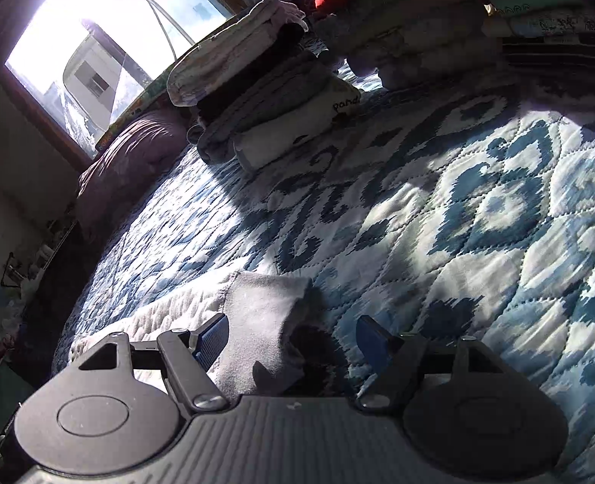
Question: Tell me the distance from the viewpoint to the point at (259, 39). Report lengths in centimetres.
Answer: 35 cm

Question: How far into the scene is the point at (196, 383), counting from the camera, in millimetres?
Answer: 62 mm

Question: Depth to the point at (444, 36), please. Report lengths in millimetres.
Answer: 258 mm

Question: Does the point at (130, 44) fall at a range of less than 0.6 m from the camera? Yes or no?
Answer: no

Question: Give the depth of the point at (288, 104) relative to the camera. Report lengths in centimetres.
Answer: 37 cm

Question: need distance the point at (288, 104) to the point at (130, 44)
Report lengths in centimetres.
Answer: 164 cm

